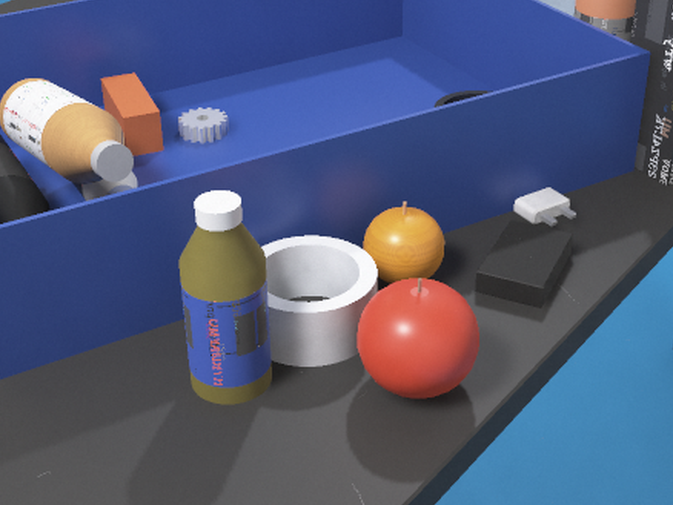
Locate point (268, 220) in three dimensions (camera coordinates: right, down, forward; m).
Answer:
(-0.052, -0.025, 0.838)

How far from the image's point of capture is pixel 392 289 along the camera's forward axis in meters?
0.742

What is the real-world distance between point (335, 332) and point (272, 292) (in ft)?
0.287

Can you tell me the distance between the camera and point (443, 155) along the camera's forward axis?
898 millimetres

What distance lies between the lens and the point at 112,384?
777mm

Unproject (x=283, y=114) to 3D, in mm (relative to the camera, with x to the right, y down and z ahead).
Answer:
(-55, -144, 1137)

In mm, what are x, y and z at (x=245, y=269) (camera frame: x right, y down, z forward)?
(-59, 11, 708)

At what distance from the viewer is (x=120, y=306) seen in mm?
806

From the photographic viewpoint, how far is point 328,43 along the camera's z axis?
126.8cm

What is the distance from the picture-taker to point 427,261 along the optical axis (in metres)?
0.845

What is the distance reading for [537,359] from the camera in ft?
2.605

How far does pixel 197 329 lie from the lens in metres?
0.730

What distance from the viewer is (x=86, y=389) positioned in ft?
2.538
